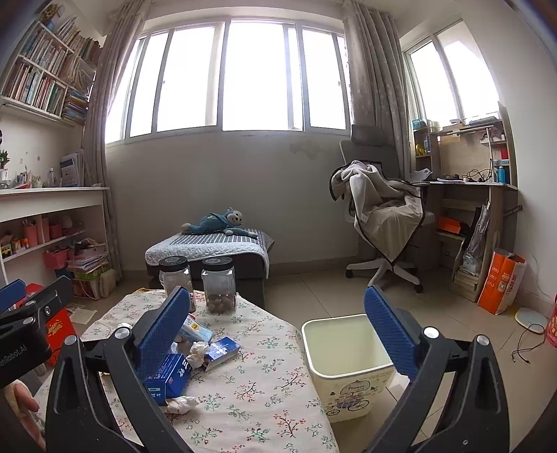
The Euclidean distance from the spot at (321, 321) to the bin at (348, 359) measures 18.5 centimetres.
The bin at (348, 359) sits 56.1 centimetres from the camera.
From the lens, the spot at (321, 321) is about 54.7 centimetres away.
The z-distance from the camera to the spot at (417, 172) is 149.4 centimetres.
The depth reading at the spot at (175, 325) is 9.0 centimetres.
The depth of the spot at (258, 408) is 27.4 centimetres.
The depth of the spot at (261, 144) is 144.6 centimetres.
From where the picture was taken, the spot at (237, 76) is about 136.1 centimetres away.
